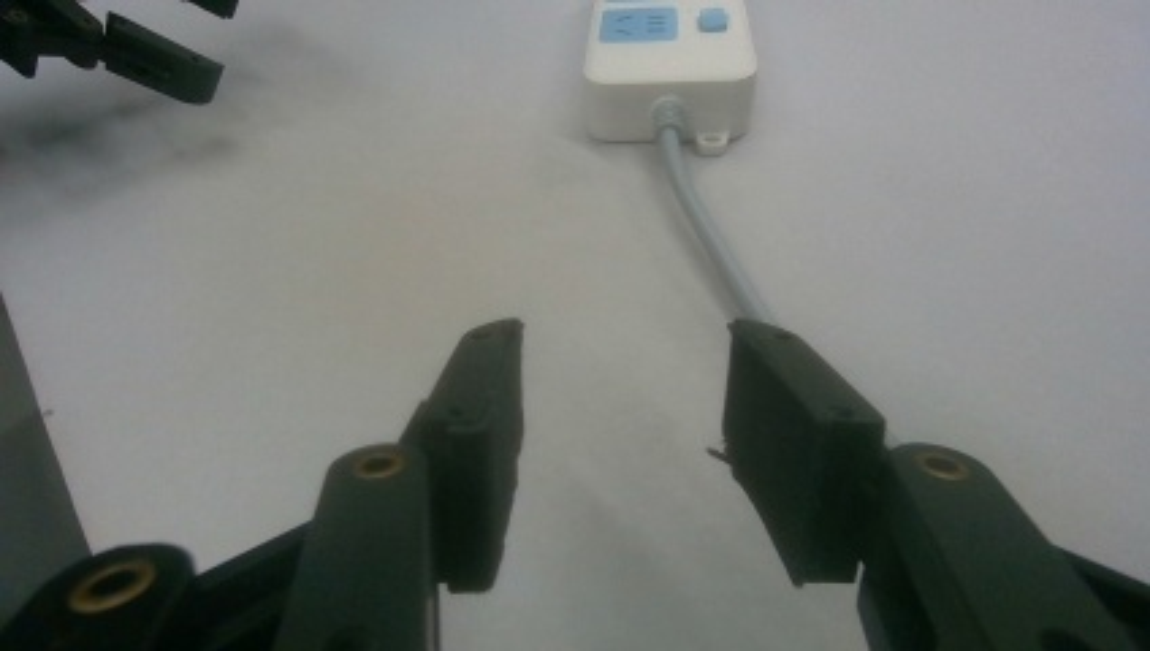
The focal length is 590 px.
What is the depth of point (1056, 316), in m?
0.183
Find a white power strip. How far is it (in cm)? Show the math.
Location: (668, 47)
Edge pixels: (587, 77), (755, 77)
Apparent span = 755 - 587 = 168 px
True span ≈ 6.6 cm
Depth = focal length × true span / apparent span = 590 × 6.6 / 168 = 23.2 cm
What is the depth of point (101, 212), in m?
0.252
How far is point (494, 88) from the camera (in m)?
0.296
